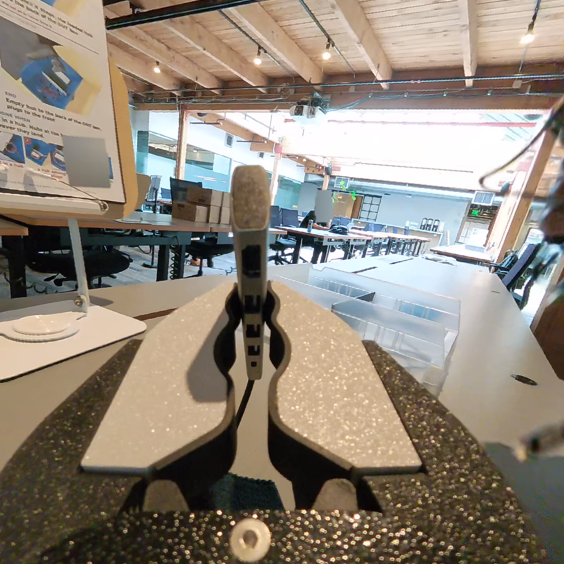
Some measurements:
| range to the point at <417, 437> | 6.7 cm |
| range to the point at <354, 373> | 8.3 cm |
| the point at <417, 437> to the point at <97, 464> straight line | 6.3 cm |
